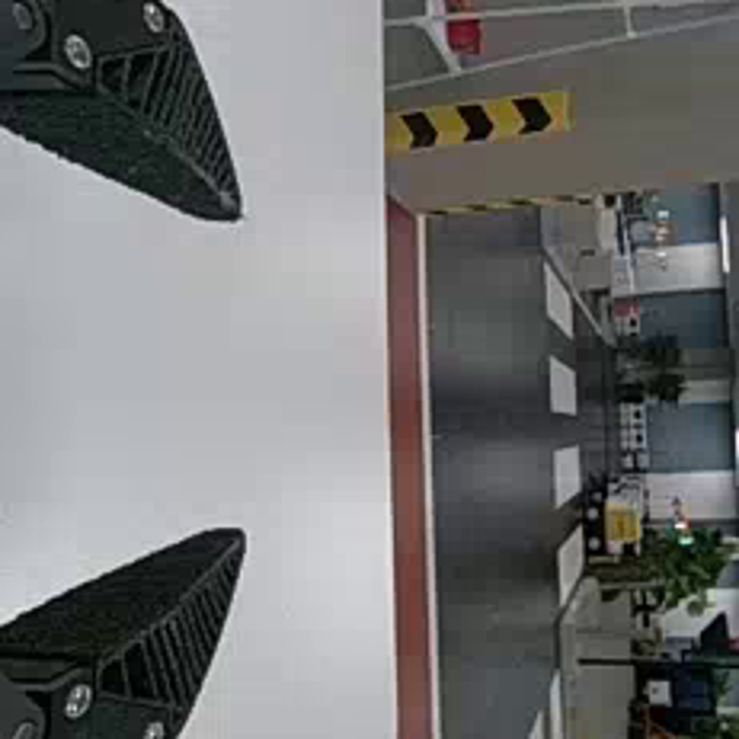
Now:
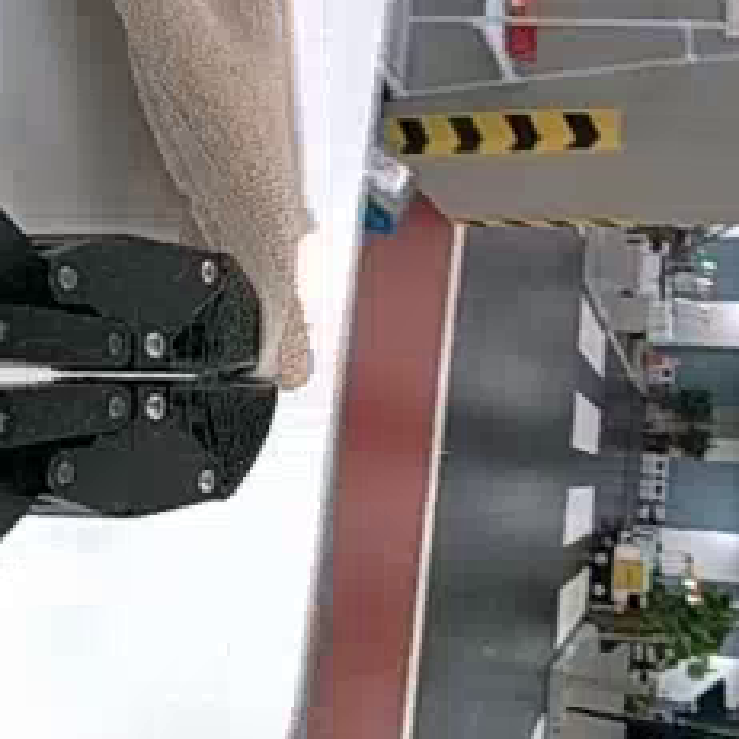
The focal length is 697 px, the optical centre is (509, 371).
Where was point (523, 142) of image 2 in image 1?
[476, 132]
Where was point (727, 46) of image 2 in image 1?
[665, 19]
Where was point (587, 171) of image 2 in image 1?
[541, 152]
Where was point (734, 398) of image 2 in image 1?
[700, 339]
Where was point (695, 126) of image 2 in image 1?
[643, 99]
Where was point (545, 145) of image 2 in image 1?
[498, 132]
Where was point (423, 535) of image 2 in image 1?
[425, 521]
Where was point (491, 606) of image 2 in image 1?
[496, 576]
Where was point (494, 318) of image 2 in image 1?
[464, 299]
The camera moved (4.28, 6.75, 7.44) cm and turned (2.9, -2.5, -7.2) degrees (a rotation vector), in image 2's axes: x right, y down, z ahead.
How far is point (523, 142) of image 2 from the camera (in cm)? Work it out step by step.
In image 1: (476, 132)
Lens distortion: small
Without the rotation = (476, 132) rotated by (-2.9, 2.5, 7.2) degrees = (534, 170)
Shift in y = 170 - 142 = 28 px
Pixels from centre = 170 - 371 = -201 px
Depth = (focal length · move down - pixels from centre · move ahead) / shift = (697 · 6.75 - (-201) · 7.44) / 28 = (4704.75 - (-1495.44)) / 28 = 6200.19 / 28 = 221.4 cm
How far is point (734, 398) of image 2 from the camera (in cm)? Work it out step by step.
In image 1: (700, 339)
Lens distortion: small
Without the rotation = (700, 339) rotated by (-2.9, 2.5, 7.2) degrees = (733, 400)
Shift in y = 400 - 398 = 2 px, too small to triangulate
Depth ≈ 1412.5 cm
